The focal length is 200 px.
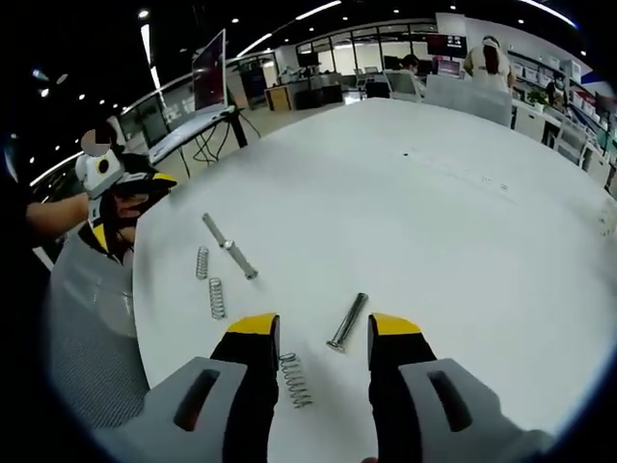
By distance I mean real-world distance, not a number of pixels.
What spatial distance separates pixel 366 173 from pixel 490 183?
24.0cm

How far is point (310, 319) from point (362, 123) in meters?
0.583

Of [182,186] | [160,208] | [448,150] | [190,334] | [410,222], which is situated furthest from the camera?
[182,186]

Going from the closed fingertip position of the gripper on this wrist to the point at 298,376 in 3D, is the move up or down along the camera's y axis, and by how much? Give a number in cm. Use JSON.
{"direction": "down", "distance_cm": 6.6}

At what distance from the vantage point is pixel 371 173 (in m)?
0.345

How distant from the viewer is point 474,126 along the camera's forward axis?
1.596 ft

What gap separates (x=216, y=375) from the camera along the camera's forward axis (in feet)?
0.177

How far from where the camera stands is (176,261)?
0.913 feet

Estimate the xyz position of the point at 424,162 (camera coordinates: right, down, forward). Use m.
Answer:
(0.209, -0.127, 0.345)

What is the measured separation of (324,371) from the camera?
14.1 centimetres

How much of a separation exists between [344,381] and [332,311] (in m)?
0.070

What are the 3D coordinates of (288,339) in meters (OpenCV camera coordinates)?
(-0.027, 0.104, 0.169)

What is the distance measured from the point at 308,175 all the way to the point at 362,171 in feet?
0.334

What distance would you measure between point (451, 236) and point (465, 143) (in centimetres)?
36.3

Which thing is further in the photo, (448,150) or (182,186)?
(182,186)

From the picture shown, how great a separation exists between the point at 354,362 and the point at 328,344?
28 millimetres

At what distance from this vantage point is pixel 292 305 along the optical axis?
195mm

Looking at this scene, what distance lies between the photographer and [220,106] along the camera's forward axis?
1.446 ft

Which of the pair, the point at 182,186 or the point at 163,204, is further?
the point at 182,186

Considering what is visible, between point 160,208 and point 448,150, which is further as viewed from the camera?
point 160,208

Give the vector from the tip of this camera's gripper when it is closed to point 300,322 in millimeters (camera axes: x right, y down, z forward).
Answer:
(-20, 29, 54)

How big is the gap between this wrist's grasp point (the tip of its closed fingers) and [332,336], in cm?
5.3

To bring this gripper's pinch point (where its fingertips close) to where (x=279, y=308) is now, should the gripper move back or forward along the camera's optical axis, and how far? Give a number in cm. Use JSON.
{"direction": "forward", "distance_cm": 7.0}

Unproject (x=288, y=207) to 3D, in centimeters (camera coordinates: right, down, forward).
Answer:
(-4.4, -3.1, 31.7)

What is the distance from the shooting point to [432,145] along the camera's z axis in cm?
39.8

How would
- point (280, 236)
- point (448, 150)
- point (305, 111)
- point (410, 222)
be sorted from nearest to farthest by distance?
point (410, 222)
point (280, 236)
point (448, 150)
point (305, 111)

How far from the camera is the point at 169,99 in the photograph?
3.564 m
